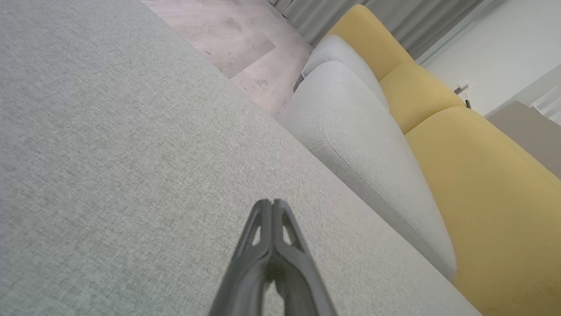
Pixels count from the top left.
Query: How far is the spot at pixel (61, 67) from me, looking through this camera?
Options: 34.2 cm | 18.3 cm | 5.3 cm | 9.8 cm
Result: 18.3 cm
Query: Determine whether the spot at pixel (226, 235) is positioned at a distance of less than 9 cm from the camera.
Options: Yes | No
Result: No
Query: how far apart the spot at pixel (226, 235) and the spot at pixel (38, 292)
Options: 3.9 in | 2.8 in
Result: 3.9 in
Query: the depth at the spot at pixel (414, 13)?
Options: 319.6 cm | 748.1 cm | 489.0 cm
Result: 319.6 cm
